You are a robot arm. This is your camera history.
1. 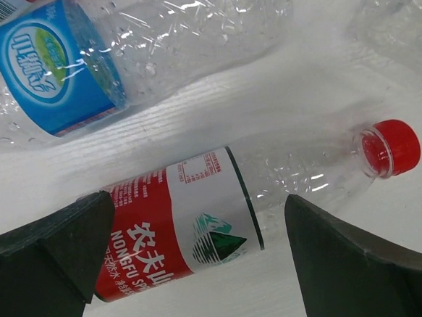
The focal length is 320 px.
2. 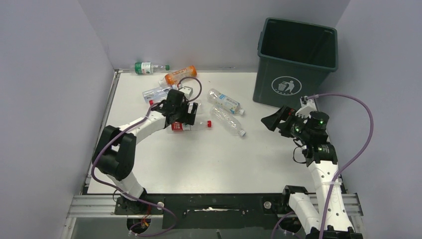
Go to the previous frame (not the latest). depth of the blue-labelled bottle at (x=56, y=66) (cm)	14.4
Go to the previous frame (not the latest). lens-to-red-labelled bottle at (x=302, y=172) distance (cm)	21.6
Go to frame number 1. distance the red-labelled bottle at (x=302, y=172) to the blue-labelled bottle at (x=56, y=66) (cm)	16.1
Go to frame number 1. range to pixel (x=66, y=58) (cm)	14.4
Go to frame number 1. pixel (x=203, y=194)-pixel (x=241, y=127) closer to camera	pixel (x=203, y=194)
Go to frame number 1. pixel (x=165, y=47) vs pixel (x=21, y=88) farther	pixel (x=165, y=47)
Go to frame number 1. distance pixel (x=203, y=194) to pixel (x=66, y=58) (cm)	9.1
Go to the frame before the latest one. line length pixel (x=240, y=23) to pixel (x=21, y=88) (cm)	13.3
